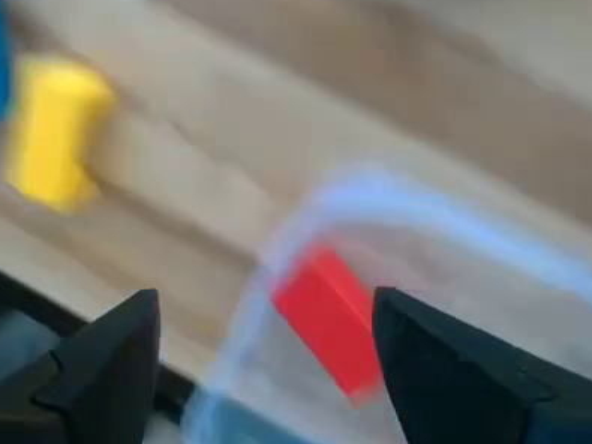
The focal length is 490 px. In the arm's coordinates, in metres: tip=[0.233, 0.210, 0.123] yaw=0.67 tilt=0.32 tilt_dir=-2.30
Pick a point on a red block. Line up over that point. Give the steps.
Red block: at (327, 314)
Going straight down, the gripper lands at: (336, 156)
Error right in the picture ≈ 0.006 m
Error up in the picture ≈ -0.061 m
Picture right, in the arm's axes = (cos(yaw), sin(yaw)) = (cos(0.67), sin(0.67)) = (0.784, 0.621)
Picture up, in the arm's axes = (-sin(yaw), cos(yaw)) = (-0.621, 0.784)
Move = error right × picture right + error up × picture up = 0.006 × (0.784, 0.621) + (-0.061) × (-0.621, 0.784) = (0.043, -0.044) m
Goal = tip + move = (0.233, 0.210) + (0.043, -0.044) = (0.276, 0.166) m
Distance to move = √(0.043² + (-0.044)²) = 0.062 m
Lined up before the move (within 0.02 m)? 0.062 ≥ 0.02, so no
